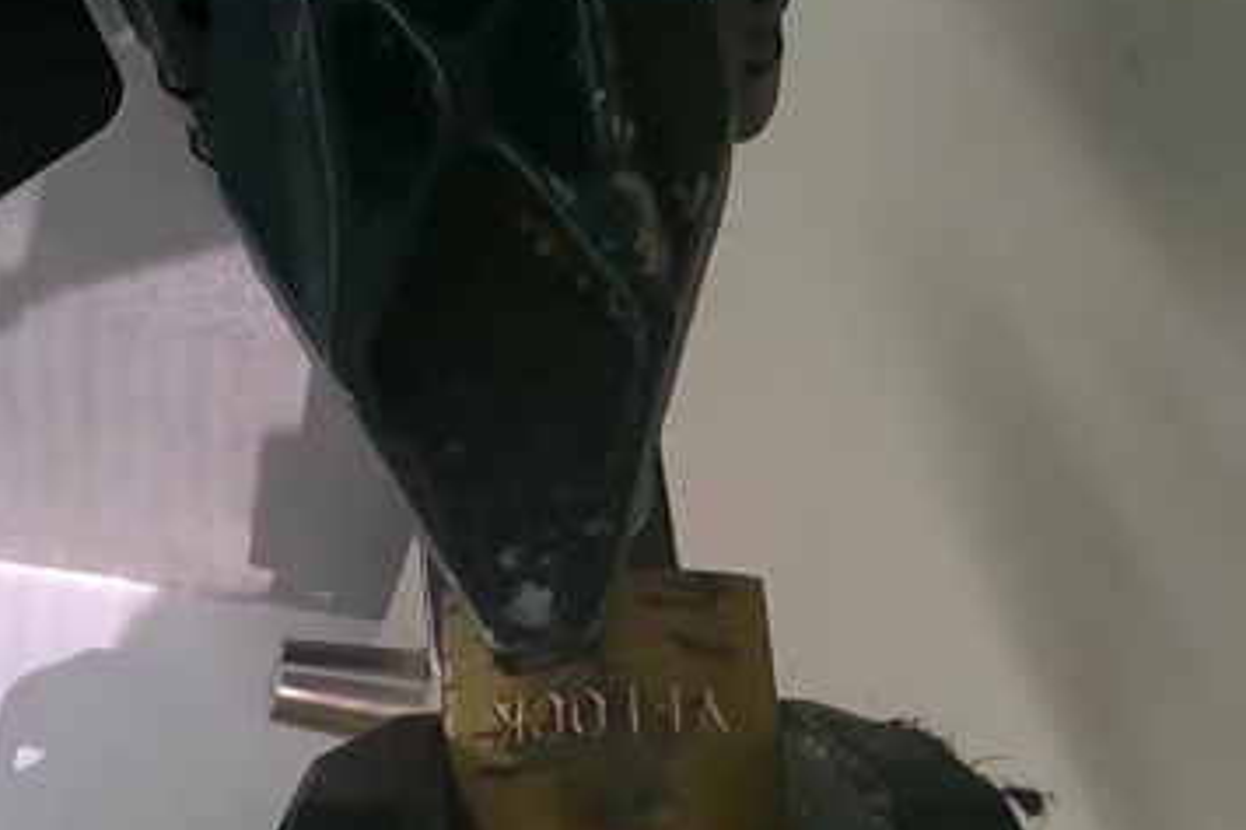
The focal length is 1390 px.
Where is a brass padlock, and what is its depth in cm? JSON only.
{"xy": [628, 761], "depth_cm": 9.1}
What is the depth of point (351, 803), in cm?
8.0
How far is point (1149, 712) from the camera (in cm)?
18.4
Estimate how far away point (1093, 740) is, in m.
0.19
